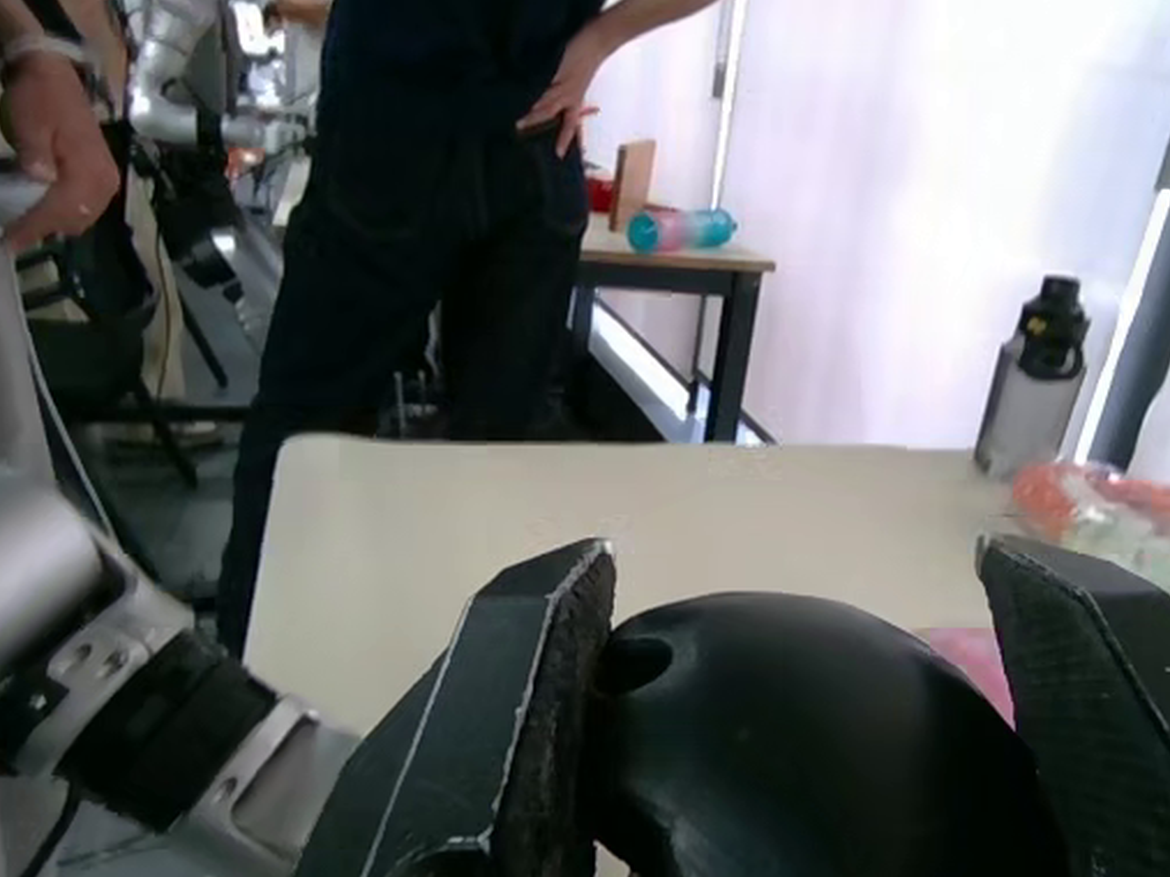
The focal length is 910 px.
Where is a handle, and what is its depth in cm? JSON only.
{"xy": [813, 781], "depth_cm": 7.1}
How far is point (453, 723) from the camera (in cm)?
6.5
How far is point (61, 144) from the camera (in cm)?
72.8
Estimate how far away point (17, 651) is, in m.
0.282
